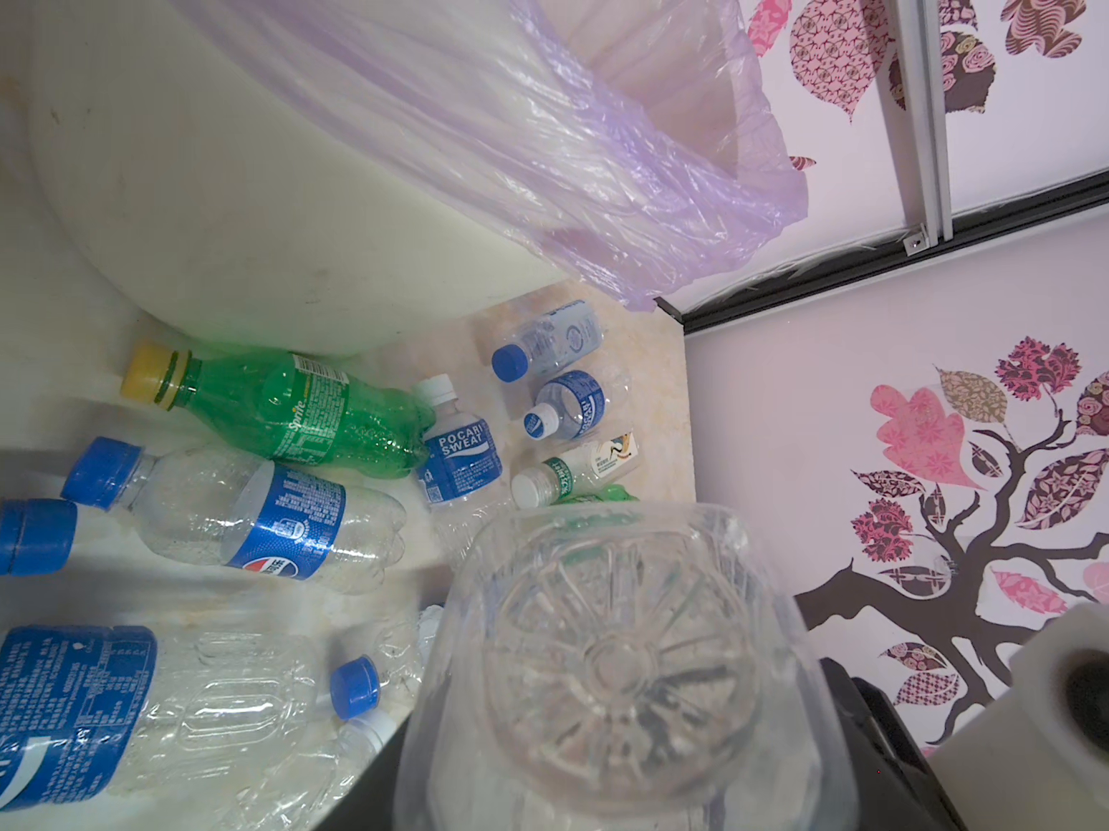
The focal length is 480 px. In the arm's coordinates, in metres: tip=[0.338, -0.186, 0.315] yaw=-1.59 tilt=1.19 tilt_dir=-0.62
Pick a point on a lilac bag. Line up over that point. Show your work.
Lilac bag: pixel (581, 120)
Where the gripper would land: (145, 653)
Gap right in the image ≈ -0.019 m (measured in the arm's xy plane; from this camera angle, the point appears right of the landing spot)
Gap up in the image ≈ 0.127 m
Image right, in the arm's axes = (cos(yaw), sin(yaw)) = (cos(-1.59), sin(-1.59)) = (-0.019, -1.000)
Image up, in the arm's axes = (-sin(yaw), cos(yaw)) = (1.000, -0.019)
Move = gap right * image right + gap up * image up = -0.019 * (-0.019, -1.000) + 0.127 * (1.000, -0.019) = (0.127, 0.017) m
Target = tip + move = (0.338, -0.186) + (0.127, 0.017) = (0.465, -0.169) m
Length of the move = sqrt(0.127^2 + 0.017^2) = 0.128 m
Lined up to begin with (within 0.02 m)? 0.128 >= 0.02, so no
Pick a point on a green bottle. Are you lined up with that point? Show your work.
Green bottle: pixel (275, 401)
Where the gripper would land: (145, 653)
Gap right in the image ≈ 0.007 m
Gap up in the image ≈ 0.123 m
Image right, in the arm's axes = (cos(yaw), sin(yaw)) = (cos(-1.59), sin(-1.59)) = (-0.019, -1.000)
Image up, in the arm's axes = (-sin(yaw), cos(yaw)) = (1.000, -0.019)
Move = gap right * image right + gap up * image up = 0.007 * (-0.019, -1.000) + 0.123 * (1.000, -0.019) = (0.123, -0.009) m
Target = tip + move = (0.338, -0.186) + (0.123, -0.009) = (0.461, -0.195) m
Length of the move = sqrt(0.123^2 + (-0.009)^2) = 0.123 m
Lined up (within 0.02 m)? 0.123 >= 0.02, so no
